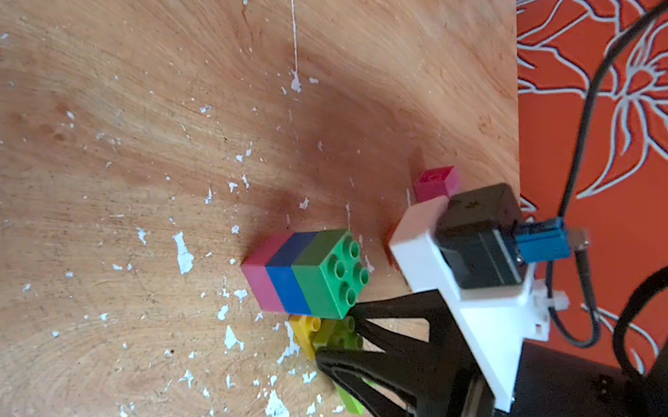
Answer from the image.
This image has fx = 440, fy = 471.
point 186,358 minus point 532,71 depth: -63 centimetres
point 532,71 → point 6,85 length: 85 centimetres
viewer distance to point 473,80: 59 centimetres
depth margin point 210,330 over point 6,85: 7 centimetres
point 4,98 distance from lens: 15 centimetres
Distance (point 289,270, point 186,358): 7 centimetres
